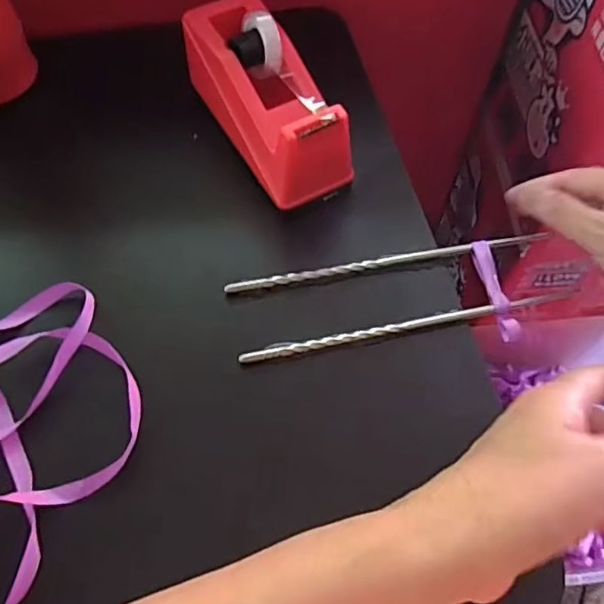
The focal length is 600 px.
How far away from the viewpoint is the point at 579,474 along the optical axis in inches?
8.52

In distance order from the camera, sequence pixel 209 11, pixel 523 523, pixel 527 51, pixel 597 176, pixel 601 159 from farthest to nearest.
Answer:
pixel 527 51, pixel 601 159, pixel 209 11, pixel 597 176, pixel 523 523

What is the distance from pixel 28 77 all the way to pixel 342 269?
12.07 inches

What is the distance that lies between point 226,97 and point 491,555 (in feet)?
1.08

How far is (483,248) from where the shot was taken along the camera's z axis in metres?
0.40

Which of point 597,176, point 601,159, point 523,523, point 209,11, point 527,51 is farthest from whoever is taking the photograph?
point 527,51

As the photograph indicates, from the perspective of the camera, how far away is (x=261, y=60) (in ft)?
1.32

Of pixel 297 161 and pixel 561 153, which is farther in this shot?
pixel 561 153

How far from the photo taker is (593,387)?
0.28m

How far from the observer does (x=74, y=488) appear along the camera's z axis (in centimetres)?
32.1

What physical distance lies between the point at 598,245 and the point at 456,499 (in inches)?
7.95

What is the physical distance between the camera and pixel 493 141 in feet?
2.24

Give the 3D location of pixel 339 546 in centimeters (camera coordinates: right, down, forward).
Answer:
(1.4, 9.0, 22.3)

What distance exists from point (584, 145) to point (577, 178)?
140 mm

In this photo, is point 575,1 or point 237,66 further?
point 575,1

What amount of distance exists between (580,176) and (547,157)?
0.642 ft

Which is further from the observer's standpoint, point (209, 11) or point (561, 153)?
point (561, 153)

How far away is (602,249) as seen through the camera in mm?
348

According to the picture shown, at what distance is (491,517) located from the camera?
8.49 inches

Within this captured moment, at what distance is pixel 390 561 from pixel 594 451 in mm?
87

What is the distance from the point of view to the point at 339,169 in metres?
0.41

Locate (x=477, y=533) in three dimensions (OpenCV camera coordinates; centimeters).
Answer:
(6.2, 8.3, 21.5)

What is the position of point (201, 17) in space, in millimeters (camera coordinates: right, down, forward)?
(-71, -202, 419)
